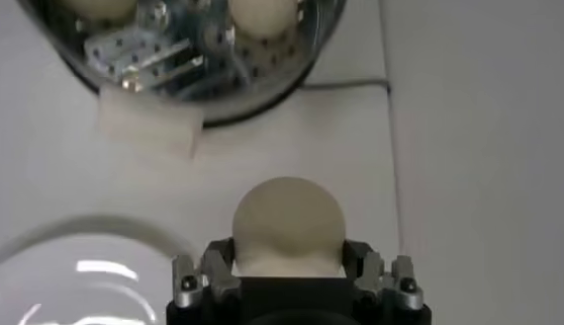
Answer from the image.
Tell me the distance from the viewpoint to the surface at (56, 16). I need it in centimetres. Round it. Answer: 31 cm.
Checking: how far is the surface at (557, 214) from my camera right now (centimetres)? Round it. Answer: 30 cm.
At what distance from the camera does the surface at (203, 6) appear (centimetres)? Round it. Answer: 36 cm.
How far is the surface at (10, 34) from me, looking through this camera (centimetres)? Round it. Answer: 45 cm.
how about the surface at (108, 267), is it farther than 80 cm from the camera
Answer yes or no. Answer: No.
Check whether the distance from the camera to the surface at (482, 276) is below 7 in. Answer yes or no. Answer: No.
